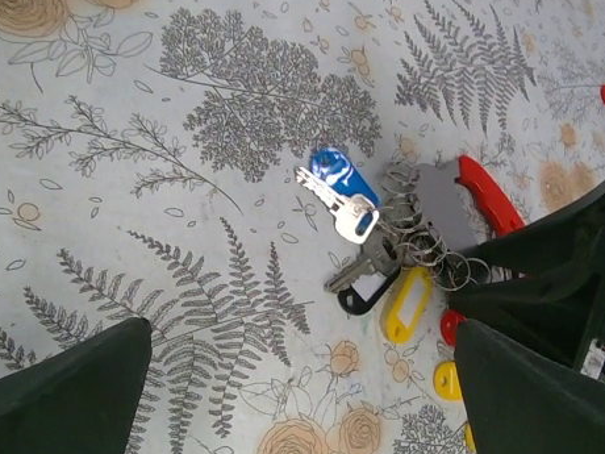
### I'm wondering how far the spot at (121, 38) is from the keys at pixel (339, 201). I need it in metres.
roughly 0.131 m

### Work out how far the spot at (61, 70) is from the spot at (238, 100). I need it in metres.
roughly 0.081 m

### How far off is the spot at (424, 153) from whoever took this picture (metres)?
roughly 0.323 m

